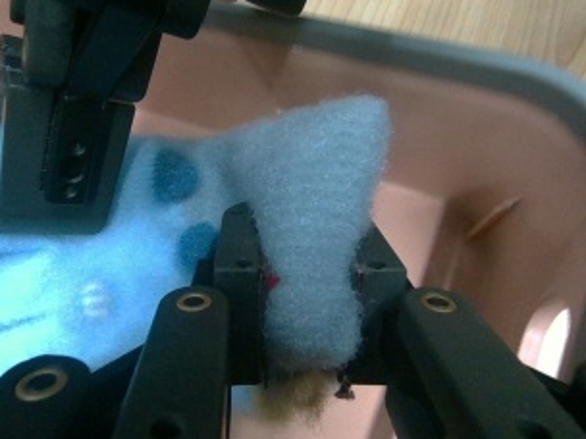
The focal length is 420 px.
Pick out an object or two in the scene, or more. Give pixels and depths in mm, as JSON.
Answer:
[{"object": "blue glove", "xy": [133, 243], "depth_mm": 96}]

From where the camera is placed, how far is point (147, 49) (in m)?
0.093

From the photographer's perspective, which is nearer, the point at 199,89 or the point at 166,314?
the point at 166,314

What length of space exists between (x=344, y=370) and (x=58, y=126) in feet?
0.280

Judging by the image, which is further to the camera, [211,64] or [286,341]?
[211,64]

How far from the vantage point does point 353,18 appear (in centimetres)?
23.4

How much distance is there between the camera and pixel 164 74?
0.601 feet

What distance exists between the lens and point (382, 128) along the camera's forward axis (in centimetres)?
9.0

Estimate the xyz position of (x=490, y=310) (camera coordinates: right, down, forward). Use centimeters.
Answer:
(7.5, 3.5, 16.8)

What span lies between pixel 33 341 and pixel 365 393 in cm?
12.6

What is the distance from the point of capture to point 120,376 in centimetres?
6.3

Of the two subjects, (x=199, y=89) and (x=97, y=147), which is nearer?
(x=97, y=147)

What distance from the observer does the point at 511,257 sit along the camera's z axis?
16.0 centimetres

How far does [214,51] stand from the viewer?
155 millimetres

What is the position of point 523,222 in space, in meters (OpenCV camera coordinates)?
(0.080, 0.001, 0.154)

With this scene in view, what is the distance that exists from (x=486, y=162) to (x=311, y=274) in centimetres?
10.2

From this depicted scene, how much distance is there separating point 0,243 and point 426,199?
166 mm

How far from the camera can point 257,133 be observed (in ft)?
0.315
